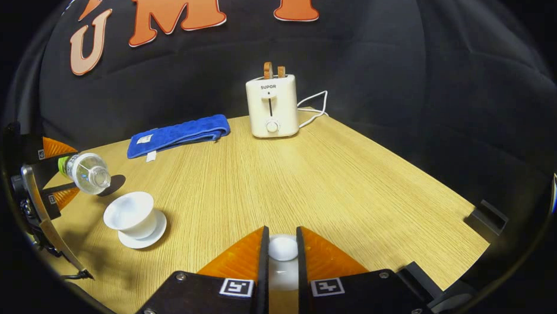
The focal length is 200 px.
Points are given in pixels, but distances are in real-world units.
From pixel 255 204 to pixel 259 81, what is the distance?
0.35m

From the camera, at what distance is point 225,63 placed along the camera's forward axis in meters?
0.61

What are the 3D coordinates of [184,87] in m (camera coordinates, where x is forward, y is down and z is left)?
(0.614, -0.292, 0.357)

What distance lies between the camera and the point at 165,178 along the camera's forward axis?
1.211 ft

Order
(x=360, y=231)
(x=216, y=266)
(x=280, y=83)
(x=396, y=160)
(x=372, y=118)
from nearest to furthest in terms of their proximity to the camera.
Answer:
(x=216, y=266) → (x=360, y=231) → (x=396, y=160) → (x=280, y=83) → (x=372, y=118)

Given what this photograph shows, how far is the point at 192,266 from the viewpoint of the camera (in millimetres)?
172

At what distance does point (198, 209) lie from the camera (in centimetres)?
27.4

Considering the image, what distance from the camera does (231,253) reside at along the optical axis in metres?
0.11

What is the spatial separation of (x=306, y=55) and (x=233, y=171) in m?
0.60

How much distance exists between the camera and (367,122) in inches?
31.68

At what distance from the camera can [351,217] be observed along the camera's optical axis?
0.23m

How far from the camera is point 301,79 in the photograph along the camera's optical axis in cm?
72.1

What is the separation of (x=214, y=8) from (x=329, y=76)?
22.43 inches

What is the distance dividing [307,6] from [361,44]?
0.31 meters

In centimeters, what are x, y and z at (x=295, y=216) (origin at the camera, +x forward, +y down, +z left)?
(25.2, 9.3, -2.3)

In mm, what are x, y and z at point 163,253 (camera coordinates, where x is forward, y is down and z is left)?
(184, 145, 149)

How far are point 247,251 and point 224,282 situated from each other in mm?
41

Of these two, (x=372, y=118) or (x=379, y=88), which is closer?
(x=379, y=88)

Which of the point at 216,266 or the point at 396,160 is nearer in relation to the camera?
the point at 216,266

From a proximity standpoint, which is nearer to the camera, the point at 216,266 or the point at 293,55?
the point at 216,266

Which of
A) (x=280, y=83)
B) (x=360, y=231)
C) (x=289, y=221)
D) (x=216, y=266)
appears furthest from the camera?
(x=280, y=83)

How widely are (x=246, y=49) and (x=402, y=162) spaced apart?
0.65 m

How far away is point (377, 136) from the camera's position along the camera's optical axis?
81.1 cm
